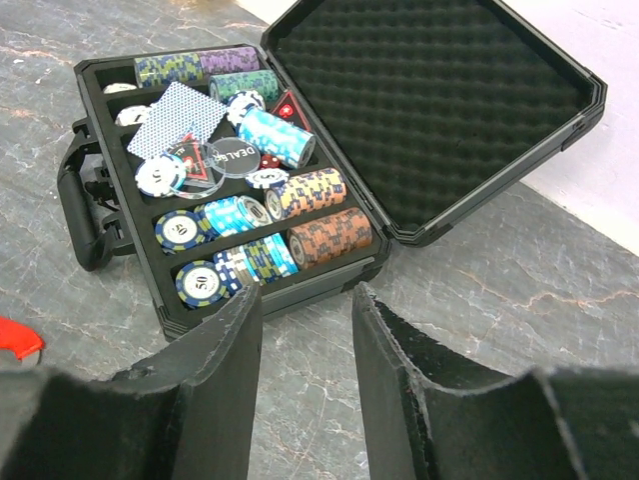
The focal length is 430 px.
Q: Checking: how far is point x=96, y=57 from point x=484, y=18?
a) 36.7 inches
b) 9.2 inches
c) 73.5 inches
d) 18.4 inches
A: d
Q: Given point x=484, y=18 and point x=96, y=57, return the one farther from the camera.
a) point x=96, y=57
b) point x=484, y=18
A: a
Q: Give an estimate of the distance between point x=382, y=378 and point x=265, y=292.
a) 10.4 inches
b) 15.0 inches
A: a
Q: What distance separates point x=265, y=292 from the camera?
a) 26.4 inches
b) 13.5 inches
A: b
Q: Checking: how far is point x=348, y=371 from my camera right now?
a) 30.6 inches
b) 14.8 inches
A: b
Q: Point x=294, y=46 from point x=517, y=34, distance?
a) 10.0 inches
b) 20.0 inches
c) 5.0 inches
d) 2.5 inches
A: a
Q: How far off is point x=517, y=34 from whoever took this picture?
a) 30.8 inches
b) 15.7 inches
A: b
